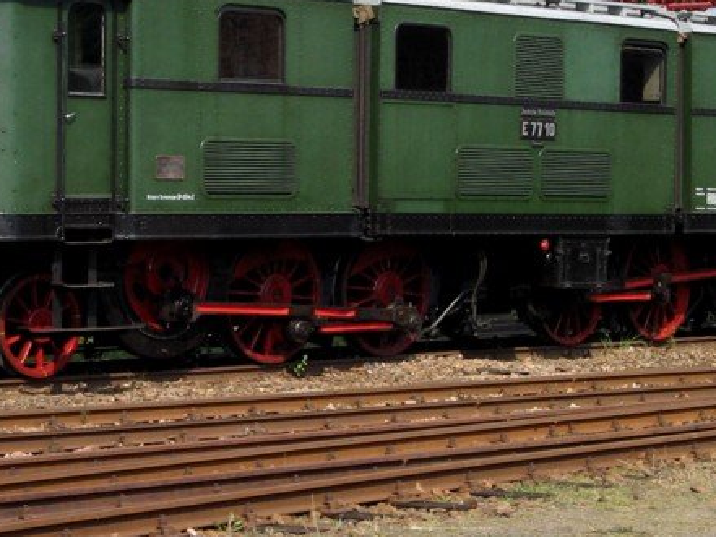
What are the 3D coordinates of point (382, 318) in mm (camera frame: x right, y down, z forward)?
(245, 504, 16042)

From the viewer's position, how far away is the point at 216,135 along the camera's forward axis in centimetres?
1460

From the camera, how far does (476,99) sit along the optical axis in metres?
16.4

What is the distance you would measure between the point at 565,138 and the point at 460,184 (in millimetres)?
1598

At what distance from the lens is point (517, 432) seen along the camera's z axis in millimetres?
12098

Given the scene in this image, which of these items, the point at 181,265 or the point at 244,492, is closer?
the point at 244,492

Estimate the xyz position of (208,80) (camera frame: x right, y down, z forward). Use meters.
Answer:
(-1.37, -1.72, 14.52)

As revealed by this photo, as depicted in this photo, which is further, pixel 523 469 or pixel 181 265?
pixel 181 265

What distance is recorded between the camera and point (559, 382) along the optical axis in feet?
49.1

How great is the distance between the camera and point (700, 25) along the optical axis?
18372 mm

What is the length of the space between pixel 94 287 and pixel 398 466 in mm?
4615

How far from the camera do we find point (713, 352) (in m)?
18.4

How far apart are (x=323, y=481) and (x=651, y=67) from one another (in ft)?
31.9

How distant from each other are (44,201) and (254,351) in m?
3.02

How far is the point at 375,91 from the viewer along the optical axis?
15663mm

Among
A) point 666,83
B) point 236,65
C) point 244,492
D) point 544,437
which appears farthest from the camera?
point 666,83

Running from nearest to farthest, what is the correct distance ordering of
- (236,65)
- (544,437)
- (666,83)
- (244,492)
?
1. (244,492)
2. (544,437)
3. (236,65)
4. (666,83)

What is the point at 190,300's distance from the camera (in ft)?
48.4

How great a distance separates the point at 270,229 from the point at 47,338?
2285 millimetres

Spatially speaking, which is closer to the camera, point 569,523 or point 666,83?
point 569,523

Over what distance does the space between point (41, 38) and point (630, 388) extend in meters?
6.14

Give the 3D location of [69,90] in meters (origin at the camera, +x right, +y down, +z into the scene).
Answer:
(-2.53, -1.56, 13.86)

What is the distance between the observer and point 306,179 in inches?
600
